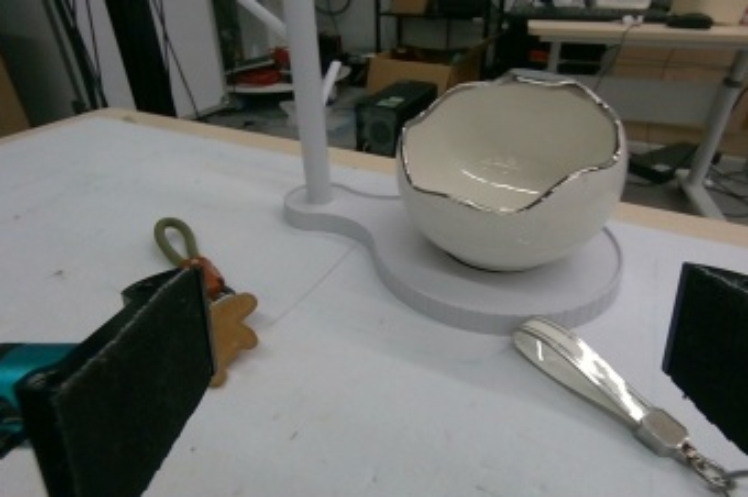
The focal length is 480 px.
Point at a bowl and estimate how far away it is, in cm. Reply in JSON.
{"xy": [511, 166], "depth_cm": 34.0}
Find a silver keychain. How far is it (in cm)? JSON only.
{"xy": [592, 381], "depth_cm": 23.8}
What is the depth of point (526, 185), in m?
0.337
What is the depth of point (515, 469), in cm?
20.4
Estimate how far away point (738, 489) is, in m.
0.197
